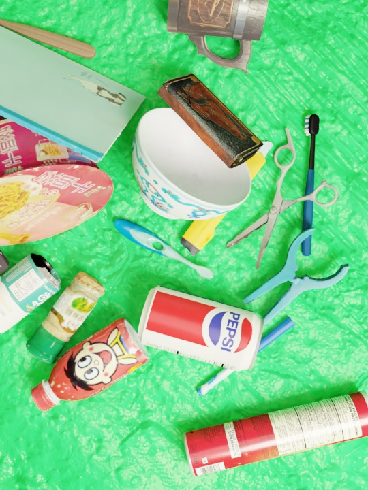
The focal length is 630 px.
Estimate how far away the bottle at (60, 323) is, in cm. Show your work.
Edges: (93, 278), (37, 357)
Actual span across the line of sight ≈ 11.5 cm
Span in the image = √((93 − 37)² + (357 − 278)²) = 97 px
Depth = focal length × actual span ÷ span in the image = 630 × 11.5 ÷ 97 = 74.7 cm
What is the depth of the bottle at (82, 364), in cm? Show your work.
Edges: (34, 402), (137, 336)
Actual span across the line of sight ≈ 14.3 cm
Span in the image = √((137 − 34)² + (402 − 336)²) = 122 px
Depth = focal length × actual span ÷ span in the image = 630 × 14.3 ÷ 122 = 73.8 cm
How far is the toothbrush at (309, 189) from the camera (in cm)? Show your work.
Edges: (312, 114), (309, 254)
Actual span across the line of sight ≈ 16.6 cm
Span in the image = √((312 − 309)² + (254 − 114)²) = 140 px
Depth = focal length × actual span ÷ span in the image = 630 × 16.6 ÷ 140 = 74.7 cm
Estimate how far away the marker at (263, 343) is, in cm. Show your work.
Edges: (198, 394), (292, 320)
Actual span across the line of sight ≈ 14.2 cm
Span in the image = √((292 − 198)² + (394 − 320)²) = 120 px
Depth = focal length × actual span ÷ span in the image = 630 × 14.2 ÷ 120 = 74.5 cm
